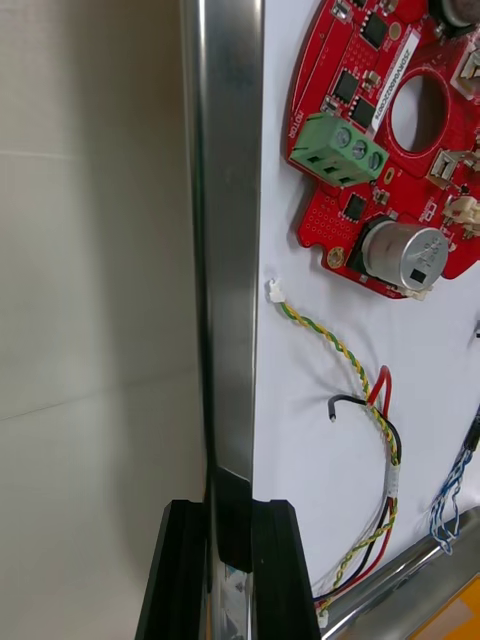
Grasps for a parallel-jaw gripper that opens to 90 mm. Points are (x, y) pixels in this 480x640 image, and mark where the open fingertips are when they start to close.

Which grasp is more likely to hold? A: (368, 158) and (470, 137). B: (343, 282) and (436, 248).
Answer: B

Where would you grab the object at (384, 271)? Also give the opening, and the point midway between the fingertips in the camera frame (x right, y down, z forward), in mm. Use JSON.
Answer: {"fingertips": [[343, 331], [452, 174]], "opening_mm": 71, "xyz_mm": [63, -25, 150]}

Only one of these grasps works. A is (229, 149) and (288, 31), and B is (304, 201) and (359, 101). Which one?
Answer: B

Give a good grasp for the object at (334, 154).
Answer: [[302, 206], [361, 92]]

